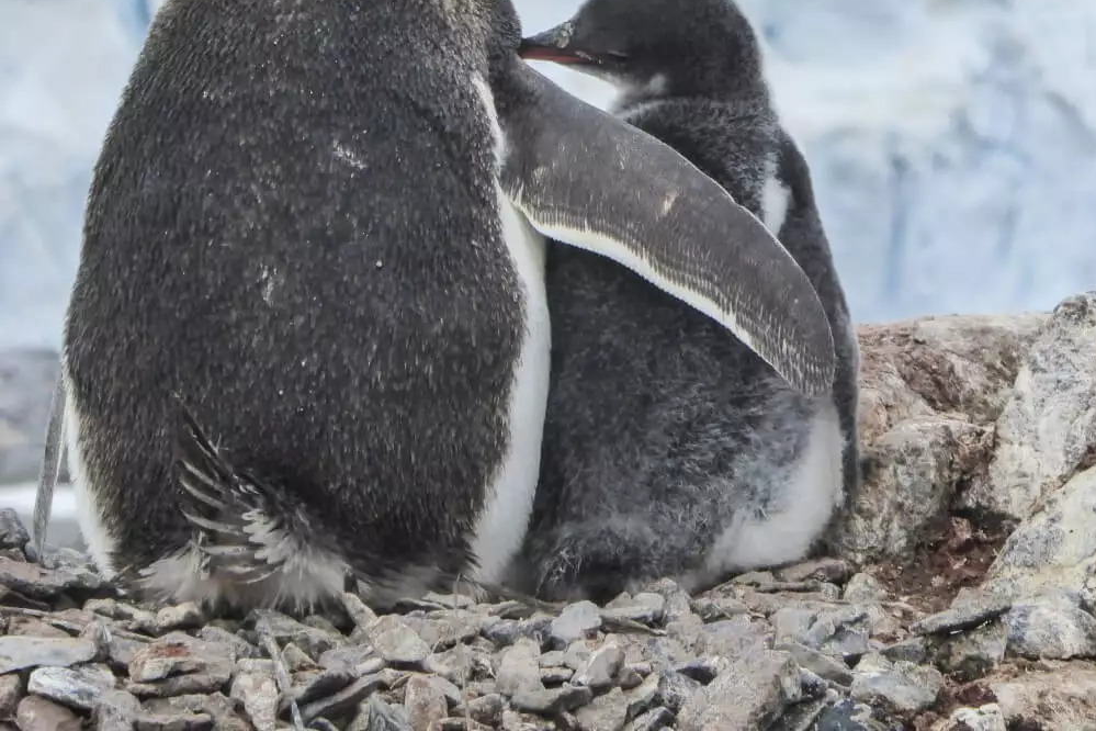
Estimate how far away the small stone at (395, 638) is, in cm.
580.4
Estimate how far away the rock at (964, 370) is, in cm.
643.3
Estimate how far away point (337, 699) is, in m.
5.730
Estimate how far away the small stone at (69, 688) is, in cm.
570.9
